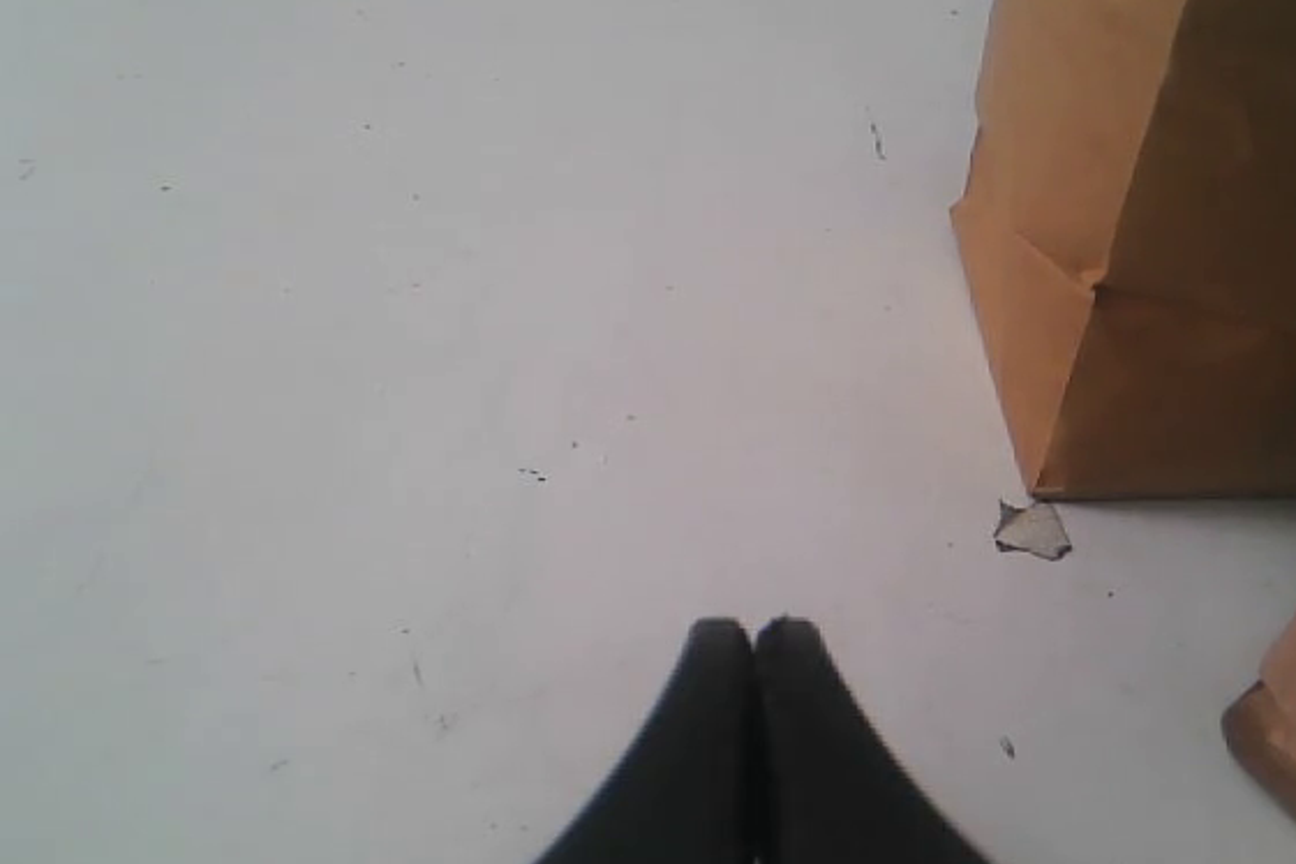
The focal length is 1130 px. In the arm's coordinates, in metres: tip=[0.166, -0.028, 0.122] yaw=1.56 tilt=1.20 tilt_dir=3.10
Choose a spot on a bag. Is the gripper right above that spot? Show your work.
Bag: pixel (1225, 199)
Spot straight below the gripper: below the picture
Offset right in the picture ≈ 0.109 m
Offset up in the picture ≈ 0.150 m
Picture right, in the arm's axes = (cos(yaw), sin(yaw)) = (cos(1.56), sin(1.56)) = (0.011, 1.000)
Picture up, in the arm's axes = (-sin(yaw), cos(yaw)) = (-1.000, 0.011)
Move = offset right × picture right + offset up × picture up = 0.109 × (0.011, 1.000) + 0.150 × (-1.000, 0.011) = (-0.149, 0.111) m
Target = tip + move = (0.166, -0.028) + (-0.149, 0.111) = (0.017, 0.083) m
Length of the move = √((-0.149)² + 0.111²) = 0.186 m
Lined up (within 0.02 m)? 0.186 ≥ 0.02, so no
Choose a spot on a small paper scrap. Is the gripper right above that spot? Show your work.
Small paper scrap: pixel (1033, 532)
Spot straight below the gripper: below the picture
Offset right in the picture ≈ 0.090 m
Offset up in the picture ≈ 0.140 m
Picture right, in the arm's axes = (cos(yaw), sin(yaw)) = (cos(1.56), sin(1.56)) = (0.011, 1.000)
Picture up, in the arm's axes = (-sin(yaw), cos(yaw)) = (-1.000, 0.011)
Move = offset right × picture right + offset up × picture up = 0.090 × (0.011, 1.000) + 0.140 × (-1.000, 0.011) = (-0.139, 0.092) m
Target = tip + move = (0.166, -0.028) + (-0.139, 0.092) = (0.027, 0.064) m
Length of the move = √((-0.139)² + 0.092²) = 0.167 m
Lined up (within 0.02 m)? 0.167 ≥ 0.02, so no
